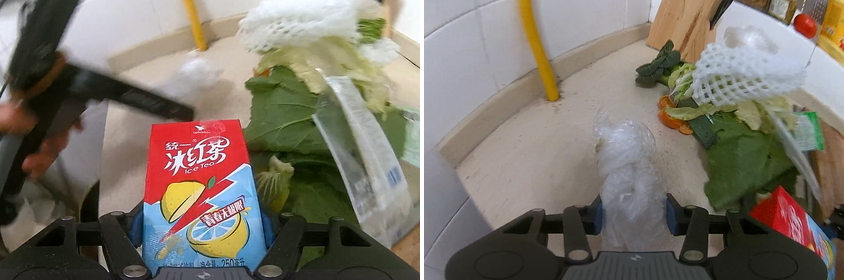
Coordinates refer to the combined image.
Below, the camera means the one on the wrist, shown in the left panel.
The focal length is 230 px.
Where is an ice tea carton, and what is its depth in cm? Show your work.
Location: (201, 188)
Endpoints: (144, 198), (256, 194)
Size in pixels = √((256 − 144)² + (198 − 194)²) = 112 px
True size ≈ 5.9 cm
Depth = focal length × true size ÷ size in pixels = 230 × 5.9 ÷ 112 = 12.1 cm
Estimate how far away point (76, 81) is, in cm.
13.2
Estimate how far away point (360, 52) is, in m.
0.159
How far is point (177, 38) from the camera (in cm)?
41.4
